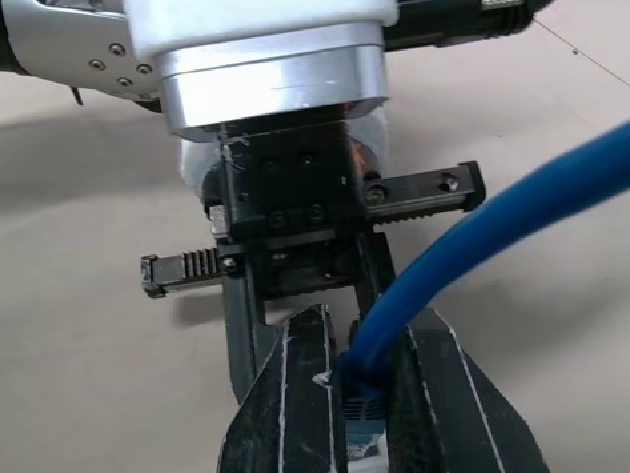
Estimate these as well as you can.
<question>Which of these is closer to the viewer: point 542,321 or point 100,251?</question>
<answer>Point 542,321</answer>
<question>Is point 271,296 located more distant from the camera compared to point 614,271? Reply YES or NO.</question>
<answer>NO</answer>
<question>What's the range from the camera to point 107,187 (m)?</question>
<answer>0.221 meters</answer>
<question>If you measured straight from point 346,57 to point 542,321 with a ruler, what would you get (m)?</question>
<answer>0.115 meters</answer>
